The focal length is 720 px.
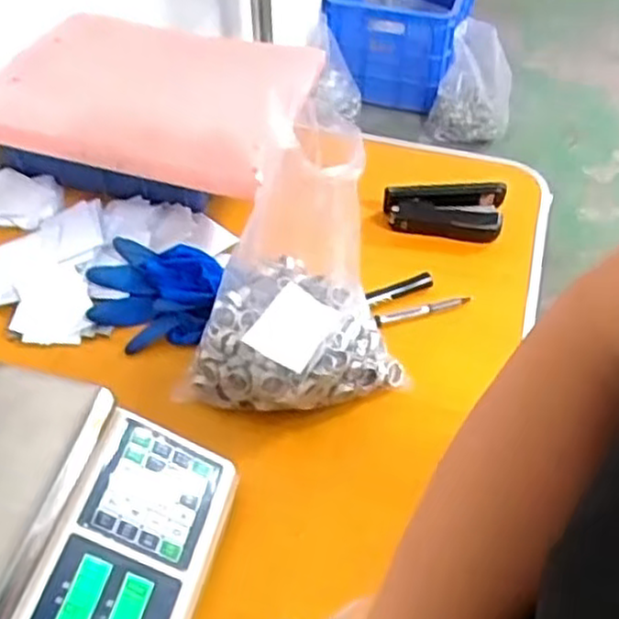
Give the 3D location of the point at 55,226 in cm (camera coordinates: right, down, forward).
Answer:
(-25.3, -8.2, 72.9)

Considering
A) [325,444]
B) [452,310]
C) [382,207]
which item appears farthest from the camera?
[382,207]

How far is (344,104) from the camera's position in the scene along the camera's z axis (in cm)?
184.9

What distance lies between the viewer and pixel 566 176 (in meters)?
1.74

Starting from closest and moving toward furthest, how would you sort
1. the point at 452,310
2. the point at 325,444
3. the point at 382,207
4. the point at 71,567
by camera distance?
1. the point at 71,567
2. the point at 325,444
3. the point at 452,310
4. the point at 382,207

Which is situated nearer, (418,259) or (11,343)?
(11,343)

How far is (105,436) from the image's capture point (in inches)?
20.17

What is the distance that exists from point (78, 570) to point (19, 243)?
0.37 metres

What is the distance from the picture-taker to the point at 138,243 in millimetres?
717

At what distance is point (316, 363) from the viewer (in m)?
0.59

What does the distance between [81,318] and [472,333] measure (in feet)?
1.21

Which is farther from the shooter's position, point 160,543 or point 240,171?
point 240,171

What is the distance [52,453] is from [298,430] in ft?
0.69

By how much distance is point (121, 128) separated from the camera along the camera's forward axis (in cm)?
68.7

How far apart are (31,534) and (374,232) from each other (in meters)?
0.45

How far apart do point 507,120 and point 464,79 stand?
0.603ft

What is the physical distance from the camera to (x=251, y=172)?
66.8 centimetres

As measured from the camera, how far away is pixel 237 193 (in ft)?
2.24

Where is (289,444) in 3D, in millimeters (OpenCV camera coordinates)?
(-17, 116, 617)

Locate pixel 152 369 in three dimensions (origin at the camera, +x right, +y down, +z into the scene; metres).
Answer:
(-0.143, 0.054, 0.660)

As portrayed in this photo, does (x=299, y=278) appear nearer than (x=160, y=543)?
No

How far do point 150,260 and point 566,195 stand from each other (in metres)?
1.32

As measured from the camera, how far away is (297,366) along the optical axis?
58.0cm
